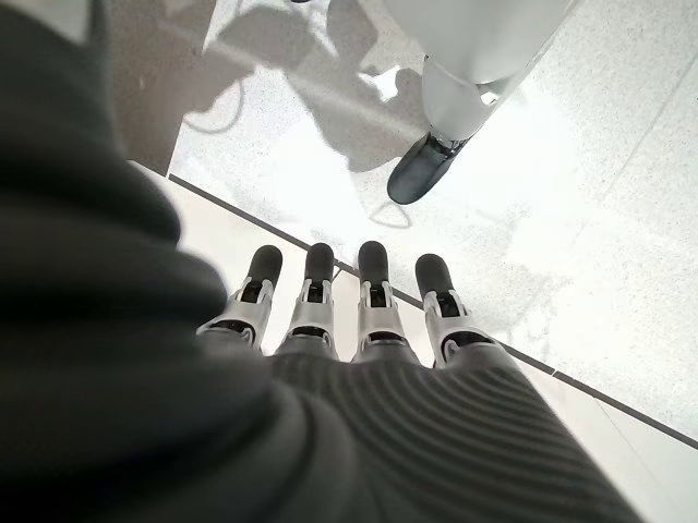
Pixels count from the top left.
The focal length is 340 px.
<question>Relative to the camera, is the point at (293, 271) nearer than the point at (397, 132)?</question>
<answer>Yep</answer>
<question>Nearer to camera: the point at (161, 25), or the point at (608, 268)? Reply in plain English.</question>
<answer>The closer one is the point at (608, 268).</answer>
<question>At what distance from the camera does the pale floor at (567, 196) appear? Round it. Reply in plain English.</question>
<answer>That's 20 inches.</answer>
